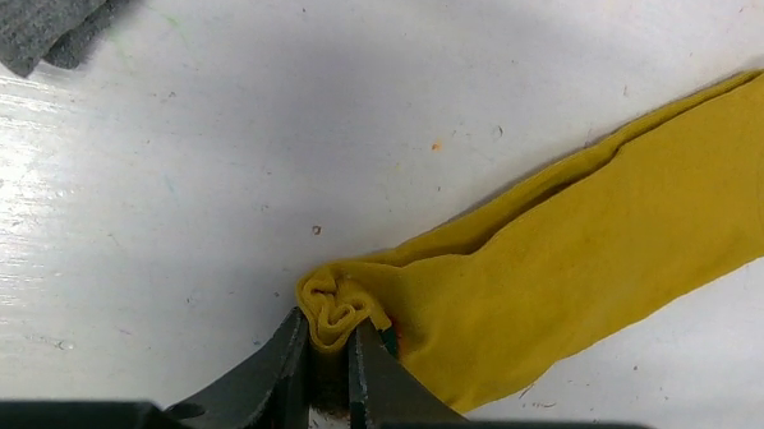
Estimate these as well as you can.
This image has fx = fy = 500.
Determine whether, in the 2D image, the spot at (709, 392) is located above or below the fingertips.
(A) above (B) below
B
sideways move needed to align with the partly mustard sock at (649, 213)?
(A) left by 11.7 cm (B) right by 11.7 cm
B
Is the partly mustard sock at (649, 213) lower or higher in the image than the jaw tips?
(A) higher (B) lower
A
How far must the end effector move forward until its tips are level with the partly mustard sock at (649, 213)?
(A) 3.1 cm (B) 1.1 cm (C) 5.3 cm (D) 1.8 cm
C
